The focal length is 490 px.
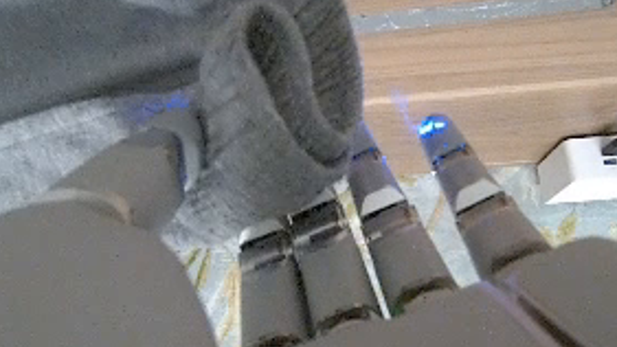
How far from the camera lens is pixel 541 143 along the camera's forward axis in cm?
52.9

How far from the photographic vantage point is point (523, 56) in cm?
38.2

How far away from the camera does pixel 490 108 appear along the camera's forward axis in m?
0.46

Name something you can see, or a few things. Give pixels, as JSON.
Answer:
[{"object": "rolled hem", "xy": [277, 84]}]

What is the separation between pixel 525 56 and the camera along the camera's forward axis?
15.06 inches

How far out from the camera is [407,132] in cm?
49.9

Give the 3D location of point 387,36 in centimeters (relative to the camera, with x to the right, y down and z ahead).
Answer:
(5.6, -8.8, 35.5)

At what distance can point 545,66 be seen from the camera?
397mm

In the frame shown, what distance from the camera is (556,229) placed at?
54.9 centimetres

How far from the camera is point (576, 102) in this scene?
0.45 metres
